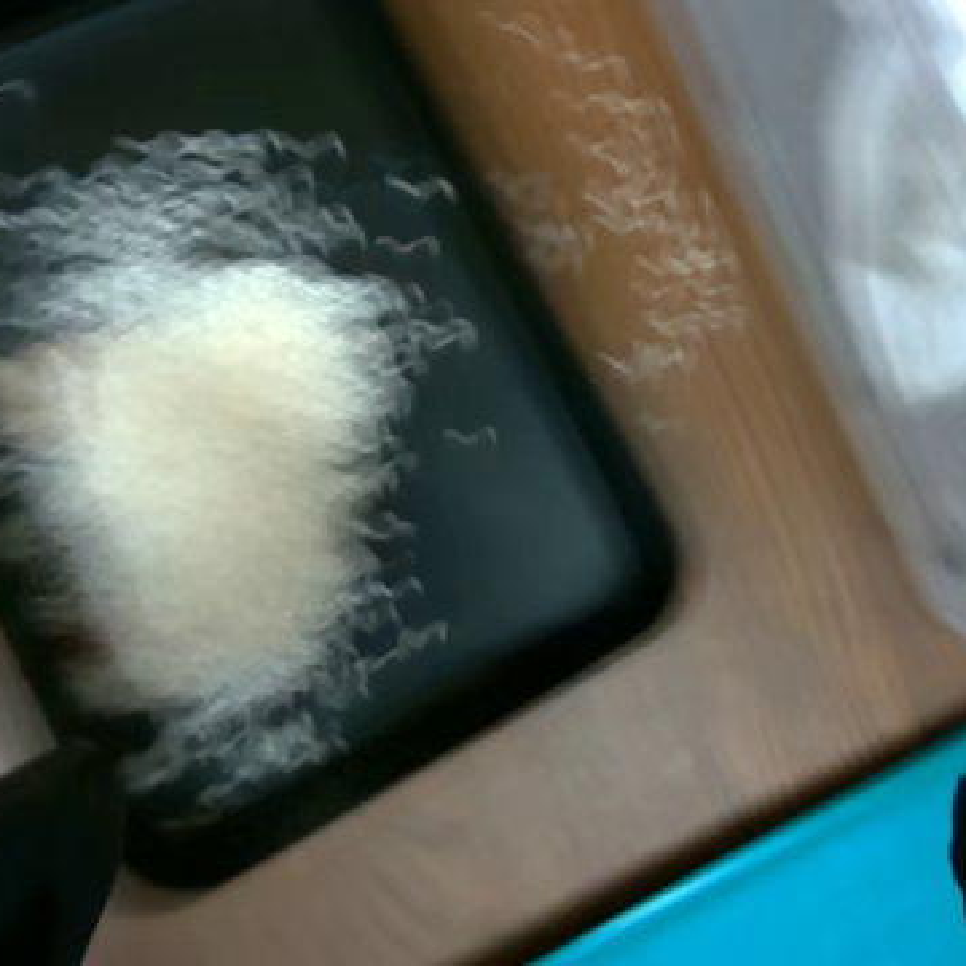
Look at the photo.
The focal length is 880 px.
Q1. you're the gripper. is the black tray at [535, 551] less than 100 mm from your fingertips? Yes or no?
A1. No.

